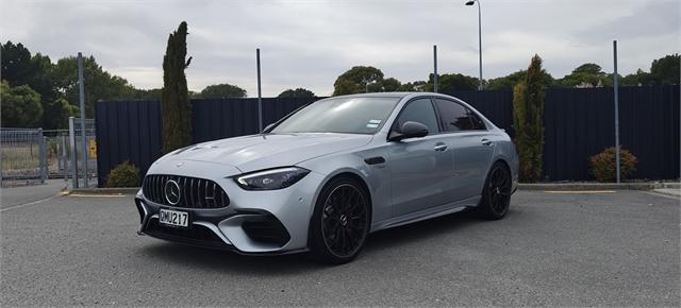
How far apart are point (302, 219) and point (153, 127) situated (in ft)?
25.9

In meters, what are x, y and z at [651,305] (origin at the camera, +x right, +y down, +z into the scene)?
(1.94, 0.95, 3.49)

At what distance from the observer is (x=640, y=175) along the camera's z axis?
427 inches

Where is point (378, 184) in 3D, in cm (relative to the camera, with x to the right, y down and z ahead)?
(33, 26, 484)

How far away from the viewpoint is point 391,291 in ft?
12.4

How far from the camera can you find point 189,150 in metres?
4.89

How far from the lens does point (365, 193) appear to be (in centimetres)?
471

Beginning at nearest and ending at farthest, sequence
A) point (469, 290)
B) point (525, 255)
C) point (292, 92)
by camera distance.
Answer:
point (469, 290), point (525, 255), point (292, 92)

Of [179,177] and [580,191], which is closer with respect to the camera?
[179,177]

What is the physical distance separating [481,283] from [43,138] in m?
15.2

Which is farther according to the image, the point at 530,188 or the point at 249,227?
the point at 530,188

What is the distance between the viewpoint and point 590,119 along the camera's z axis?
10984mm

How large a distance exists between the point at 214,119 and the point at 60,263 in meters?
6.76

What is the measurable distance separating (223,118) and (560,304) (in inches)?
343

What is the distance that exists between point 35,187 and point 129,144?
393 centimetres

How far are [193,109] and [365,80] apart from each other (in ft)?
189

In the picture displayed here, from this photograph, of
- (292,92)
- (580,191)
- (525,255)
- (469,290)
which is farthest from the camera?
(292,92)

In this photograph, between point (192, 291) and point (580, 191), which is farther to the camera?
point (580, 191)

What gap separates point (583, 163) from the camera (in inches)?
432

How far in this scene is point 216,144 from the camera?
16.2 feet

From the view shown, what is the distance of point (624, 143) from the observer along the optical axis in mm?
10883

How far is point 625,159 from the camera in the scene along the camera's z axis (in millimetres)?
10281

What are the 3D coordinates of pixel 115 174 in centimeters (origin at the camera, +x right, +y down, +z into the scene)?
(-423, 39, 1054)
